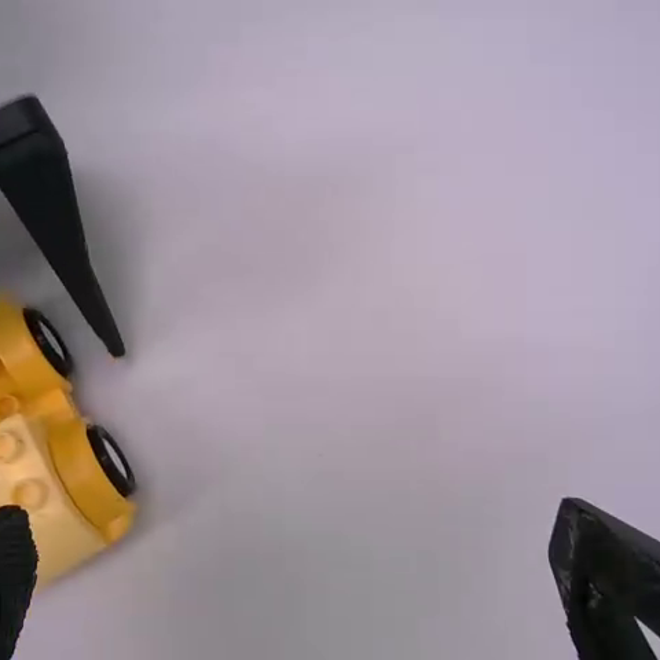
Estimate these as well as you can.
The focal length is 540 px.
<question>how far till the fingertips are even with the pale block at <10, 481>
[A] 2.5 centimetres
[B] 3.6 centimetres
[C] 5.1 centimetres</question>
<answer>[C] 5.1 centimetres</answer>
<question>How much do the fingers need to go left or right to get in line with the pale block at <10, 481>?
[A] 8.1 centimetres right
[B] 8.1 centimetres left</question>
<answer>[B] 8.1 centimetres left</answer>
